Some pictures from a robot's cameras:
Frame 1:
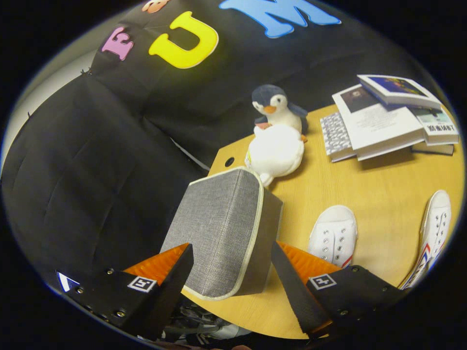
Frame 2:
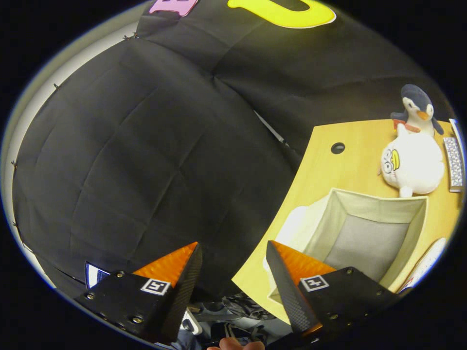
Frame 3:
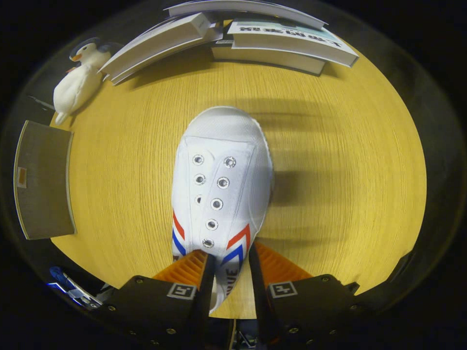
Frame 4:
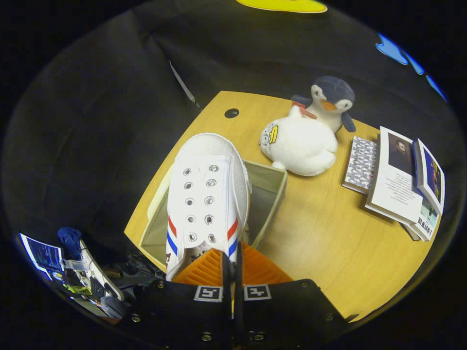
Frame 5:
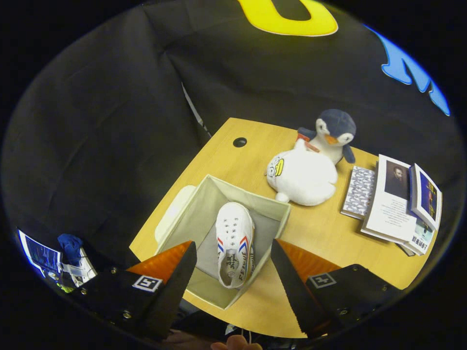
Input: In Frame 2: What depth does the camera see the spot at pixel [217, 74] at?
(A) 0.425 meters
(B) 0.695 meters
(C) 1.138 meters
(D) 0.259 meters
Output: B
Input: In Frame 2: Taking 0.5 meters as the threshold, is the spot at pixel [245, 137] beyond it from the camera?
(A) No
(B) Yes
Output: B
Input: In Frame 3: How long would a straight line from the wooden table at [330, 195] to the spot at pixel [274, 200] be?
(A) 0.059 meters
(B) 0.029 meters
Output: A
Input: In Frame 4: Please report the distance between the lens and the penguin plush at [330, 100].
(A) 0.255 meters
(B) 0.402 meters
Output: A
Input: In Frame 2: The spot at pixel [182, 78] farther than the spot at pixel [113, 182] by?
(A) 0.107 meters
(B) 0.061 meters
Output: A
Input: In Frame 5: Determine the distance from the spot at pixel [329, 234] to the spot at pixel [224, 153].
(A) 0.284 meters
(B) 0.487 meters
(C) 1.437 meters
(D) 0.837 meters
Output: B
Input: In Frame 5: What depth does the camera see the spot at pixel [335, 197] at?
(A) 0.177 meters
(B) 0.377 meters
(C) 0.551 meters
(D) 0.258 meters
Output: B
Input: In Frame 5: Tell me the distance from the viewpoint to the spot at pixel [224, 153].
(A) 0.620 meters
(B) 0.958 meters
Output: A
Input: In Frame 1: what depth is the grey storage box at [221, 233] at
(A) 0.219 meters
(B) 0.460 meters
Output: A
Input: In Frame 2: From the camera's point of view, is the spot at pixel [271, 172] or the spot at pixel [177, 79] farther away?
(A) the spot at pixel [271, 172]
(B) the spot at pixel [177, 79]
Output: A
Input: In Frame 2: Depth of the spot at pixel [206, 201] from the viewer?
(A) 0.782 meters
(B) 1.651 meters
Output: A
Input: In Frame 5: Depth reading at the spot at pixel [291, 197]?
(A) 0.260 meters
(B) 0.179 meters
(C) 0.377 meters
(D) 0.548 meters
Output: C
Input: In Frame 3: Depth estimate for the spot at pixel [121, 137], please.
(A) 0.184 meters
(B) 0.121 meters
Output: A
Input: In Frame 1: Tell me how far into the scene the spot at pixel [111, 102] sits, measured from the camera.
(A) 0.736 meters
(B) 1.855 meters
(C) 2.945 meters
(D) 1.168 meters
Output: A
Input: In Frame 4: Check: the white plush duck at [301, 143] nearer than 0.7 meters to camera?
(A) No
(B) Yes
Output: B
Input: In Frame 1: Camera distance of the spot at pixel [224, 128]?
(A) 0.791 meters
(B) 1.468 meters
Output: A
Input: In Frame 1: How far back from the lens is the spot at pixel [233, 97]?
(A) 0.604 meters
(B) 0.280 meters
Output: A
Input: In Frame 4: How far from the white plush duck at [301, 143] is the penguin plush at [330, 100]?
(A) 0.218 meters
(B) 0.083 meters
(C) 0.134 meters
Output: C
